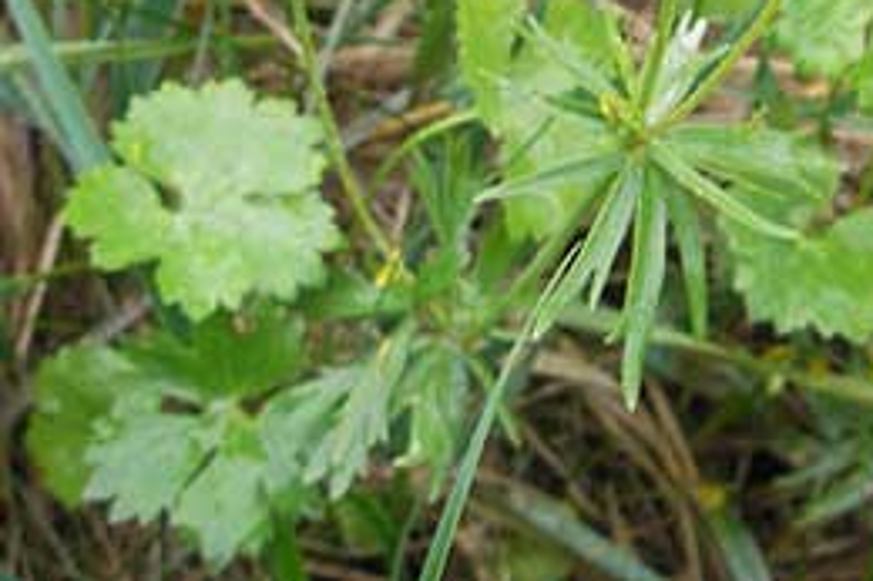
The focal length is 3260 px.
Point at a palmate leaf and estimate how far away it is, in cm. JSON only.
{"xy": [172, 428], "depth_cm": 40.9}
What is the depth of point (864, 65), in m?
0.412
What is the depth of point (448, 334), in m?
0.399
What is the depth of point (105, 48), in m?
0.423
